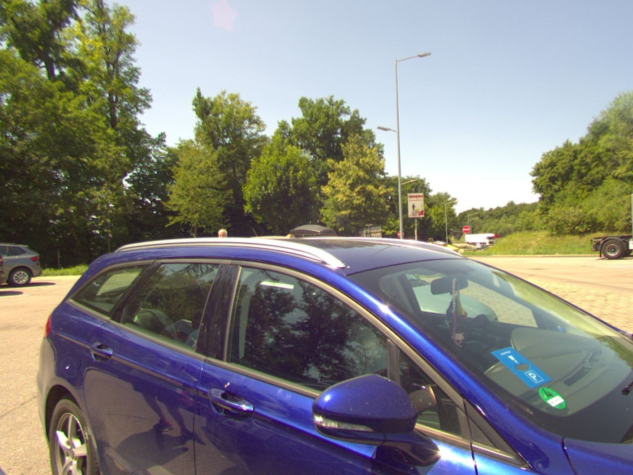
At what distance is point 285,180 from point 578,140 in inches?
1365

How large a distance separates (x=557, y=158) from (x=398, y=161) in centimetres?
2905

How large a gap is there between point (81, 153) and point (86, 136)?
453 cm

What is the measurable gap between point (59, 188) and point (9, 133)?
3812 millimetres

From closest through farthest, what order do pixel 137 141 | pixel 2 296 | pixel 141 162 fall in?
pixel 2 296 → pixel 137 141 → pixel 141 162

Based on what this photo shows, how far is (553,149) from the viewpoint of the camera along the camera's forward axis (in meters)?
48.9

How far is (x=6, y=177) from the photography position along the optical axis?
86.1 ft

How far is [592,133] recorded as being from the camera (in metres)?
47.8

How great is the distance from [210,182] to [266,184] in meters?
4.35

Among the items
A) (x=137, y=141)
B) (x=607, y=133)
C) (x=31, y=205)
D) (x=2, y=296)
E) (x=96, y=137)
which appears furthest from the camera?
(x=607, y=133)

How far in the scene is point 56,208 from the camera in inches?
986

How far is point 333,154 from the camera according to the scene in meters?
73.6

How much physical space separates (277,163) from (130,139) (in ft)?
41.8

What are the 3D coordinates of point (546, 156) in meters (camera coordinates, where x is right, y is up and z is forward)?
(26.09, 8.93, 49.68)

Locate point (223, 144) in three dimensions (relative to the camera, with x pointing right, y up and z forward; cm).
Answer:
(-981, 948, 4756)

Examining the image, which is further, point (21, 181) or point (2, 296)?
point (21, 181)

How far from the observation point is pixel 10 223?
88.2 feet

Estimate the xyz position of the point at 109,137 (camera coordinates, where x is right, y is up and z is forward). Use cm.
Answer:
(-1451, 687, 3202)

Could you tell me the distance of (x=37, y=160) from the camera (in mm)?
25116

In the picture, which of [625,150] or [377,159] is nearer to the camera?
[377,159]

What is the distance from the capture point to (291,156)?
3664cm

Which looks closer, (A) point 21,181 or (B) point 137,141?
(A) point 21,181

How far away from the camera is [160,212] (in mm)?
38682
